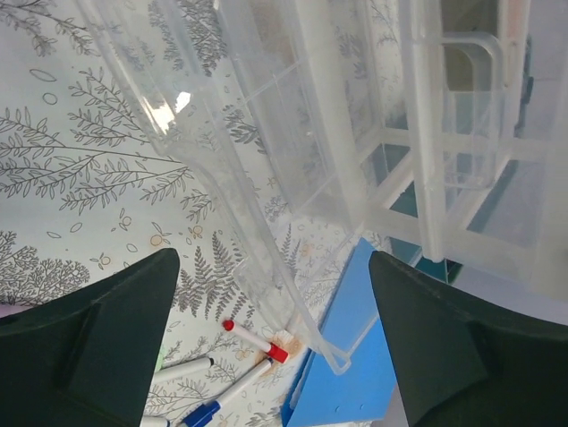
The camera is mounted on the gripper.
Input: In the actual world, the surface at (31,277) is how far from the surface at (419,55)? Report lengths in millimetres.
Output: 239 mm.
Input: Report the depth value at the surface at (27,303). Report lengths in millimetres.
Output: 195 mm.
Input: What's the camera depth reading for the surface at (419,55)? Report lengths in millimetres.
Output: 170 mm.
